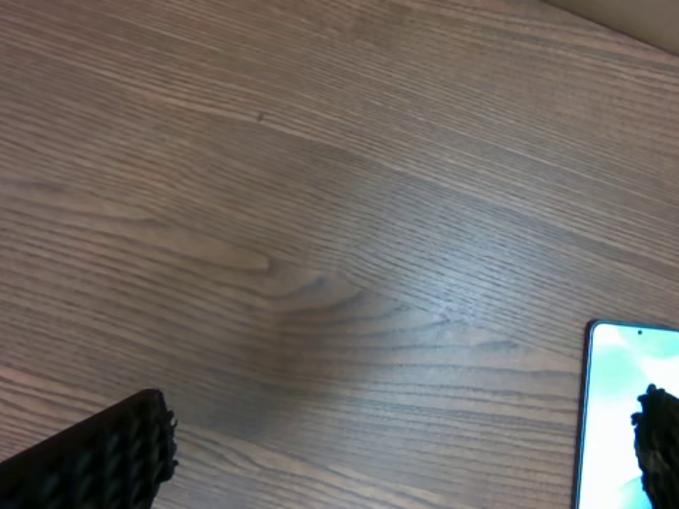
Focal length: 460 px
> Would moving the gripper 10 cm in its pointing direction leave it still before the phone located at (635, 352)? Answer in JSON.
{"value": true}
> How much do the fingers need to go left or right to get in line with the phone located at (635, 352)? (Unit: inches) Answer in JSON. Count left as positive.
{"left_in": -7.0}
